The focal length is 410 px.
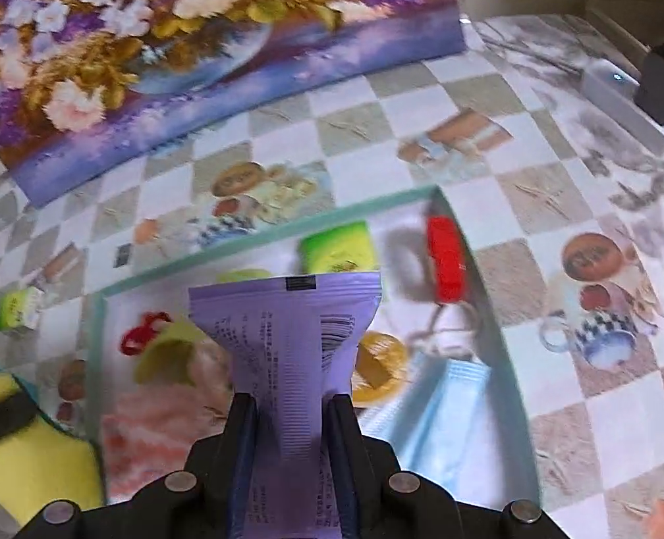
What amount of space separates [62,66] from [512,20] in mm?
545

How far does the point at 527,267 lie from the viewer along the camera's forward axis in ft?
0.872

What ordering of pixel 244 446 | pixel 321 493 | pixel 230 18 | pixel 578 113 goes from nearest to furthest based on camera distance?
1. pixel 244 446
2. pixel 321 493
3. pixel 578 113
4. pixel 230 18

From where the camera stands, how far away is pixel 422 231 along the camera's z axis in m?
0.296

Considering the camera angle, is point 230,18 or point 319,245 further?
point 230,18

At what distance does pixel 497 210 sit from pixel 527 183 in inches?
1.57

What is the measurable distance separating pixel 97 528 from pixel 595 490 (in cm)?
26.2

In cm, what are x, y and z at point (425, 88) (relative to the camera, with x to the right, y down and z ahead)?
(9.7, -18.1, 37.1)

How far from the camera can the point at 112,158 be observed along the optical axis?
1.423 ft

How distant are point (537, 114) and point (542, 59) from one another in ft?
0.346

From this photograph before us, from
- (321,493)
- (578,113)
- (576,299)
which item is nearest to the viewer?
(321,493)

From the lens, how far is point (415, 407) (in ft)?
0.708

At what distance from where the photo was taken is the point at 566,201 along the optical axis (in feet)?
0.925

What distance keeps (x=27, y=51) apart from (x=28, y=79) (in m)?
0.038

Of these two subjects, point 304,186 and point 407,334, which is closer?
point 407,334

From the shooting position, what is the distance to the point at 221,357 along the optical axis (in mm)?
221

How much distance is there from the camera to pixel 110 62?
0.355 meters

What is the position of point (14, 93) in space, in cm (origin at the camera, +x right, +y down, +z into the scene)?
(-37.4, -22.7, 34.5)

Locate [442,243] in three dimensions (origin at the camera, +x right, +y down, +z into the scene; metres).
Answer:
(0.064, -0.016, 0.228)

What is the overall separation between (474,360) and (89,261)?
0.378 meters

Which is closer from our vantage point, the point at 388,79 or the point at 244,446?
the point at 244,446

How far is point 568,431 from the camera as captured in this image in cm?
20.8

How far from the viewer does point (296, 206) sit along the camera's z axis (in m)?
0.337
